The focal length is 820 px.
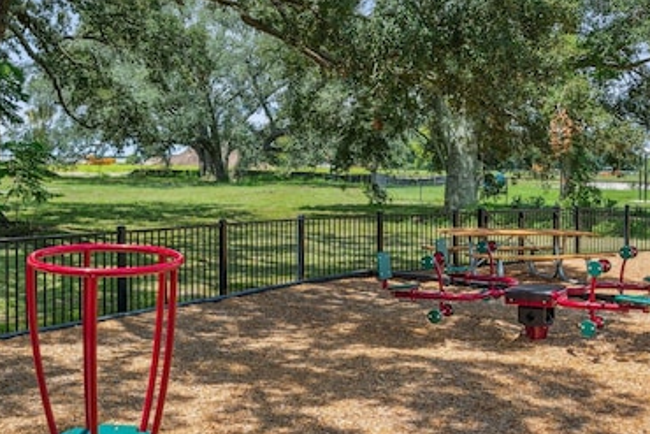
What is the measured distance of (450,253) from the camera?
1477 centimetres

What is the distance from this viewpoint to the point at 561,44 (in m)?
18.3

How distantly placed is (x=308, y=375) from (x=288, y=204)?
26.0m

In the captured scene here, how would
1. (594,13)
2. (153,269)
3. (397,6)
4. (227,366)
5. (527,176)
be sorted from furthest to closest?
(527,176) > (594,13) > (397,6) > (227,366) > (153,269)

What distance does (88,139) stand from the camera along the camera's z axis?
235 ft

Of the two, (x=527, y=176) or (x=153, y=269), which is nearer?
(x=153, y=269)

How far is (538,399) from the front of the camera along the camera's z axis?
7.14 meters

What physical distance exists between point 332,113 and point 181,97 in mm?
29140

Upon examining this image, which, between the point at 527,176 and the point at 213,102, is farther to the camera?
the point at 213,102

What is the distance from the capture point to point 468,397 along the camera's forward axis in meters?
7.09

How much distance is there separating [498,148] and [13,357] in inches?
693

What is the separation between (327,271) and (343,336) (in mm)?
5439

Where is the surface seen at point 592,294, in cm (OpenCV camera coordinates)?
(298, 85, 936)

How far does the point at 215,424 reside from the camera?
629 centimetres

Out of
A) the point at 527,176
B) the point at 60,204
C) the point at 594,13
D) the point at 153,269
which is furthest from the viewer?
the point at 527,176

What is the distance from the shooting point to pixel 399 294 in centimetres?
1011

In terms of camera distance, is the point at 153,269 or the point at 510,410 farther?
the point at 510,410

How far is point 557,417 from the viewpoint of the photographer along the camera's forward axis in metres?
6.65

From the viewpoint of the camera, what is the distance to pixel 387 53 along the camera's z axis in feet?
49.6

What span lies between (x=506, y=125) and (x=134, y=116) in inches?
510

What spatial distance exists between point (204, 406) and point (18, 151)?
14.1 metres

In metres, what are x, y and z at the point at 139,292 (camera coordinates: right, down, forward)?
(-2.80, 1.14, 12.35)

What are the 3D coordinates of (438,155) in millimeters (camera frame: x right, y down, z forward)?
(4035, -2212, 29426)
